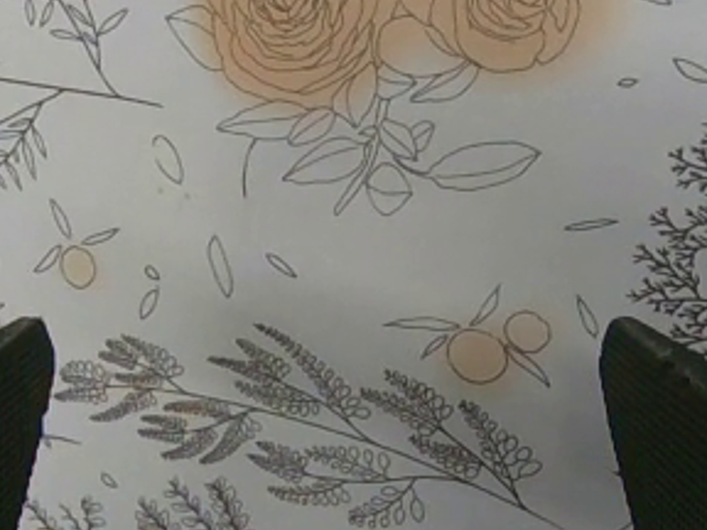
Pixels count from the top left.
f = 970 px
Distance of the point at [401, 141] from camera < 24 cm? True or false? True
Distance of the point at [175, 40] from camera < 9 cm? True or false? False
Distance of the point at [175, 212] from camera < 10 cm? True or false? False
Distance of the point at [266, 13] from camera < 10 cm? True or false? False
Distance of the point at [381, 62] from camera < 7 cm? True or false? False
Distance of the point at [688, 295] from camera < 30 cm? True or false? True
